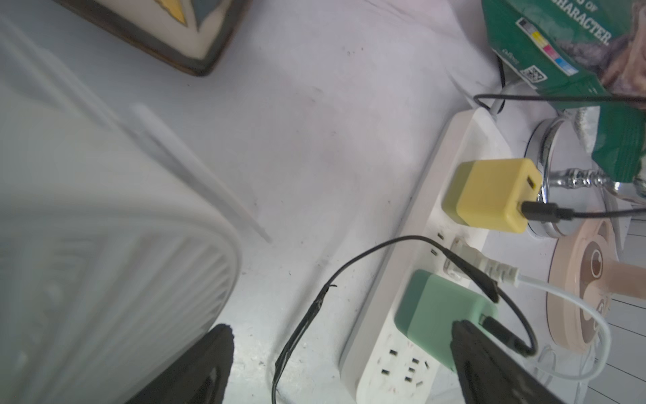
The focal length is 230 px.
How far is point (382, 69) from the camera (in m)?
0.165
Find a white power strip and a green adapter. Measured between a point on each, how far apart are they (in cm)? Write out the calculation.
White power strip: at (389, 371), depth: about 15.3 cm
Green adapter: at (436, 303), depth: about 13.5 cm
Offset across the image: about 5.5 cm
Depth offset = 15.3 - 13.5 = 1.8 cm
Straight-line distance = sqrt(offset across the image^2 + depth offset^2) = sqrt(5.5^2 + 1.8^2) = 5.8 cm
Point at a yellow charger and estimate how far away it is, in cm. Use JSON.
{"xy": [490, 187], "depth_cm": 14.1}
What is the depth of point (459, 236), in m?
0.175
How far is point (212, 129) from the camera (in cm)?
11.8
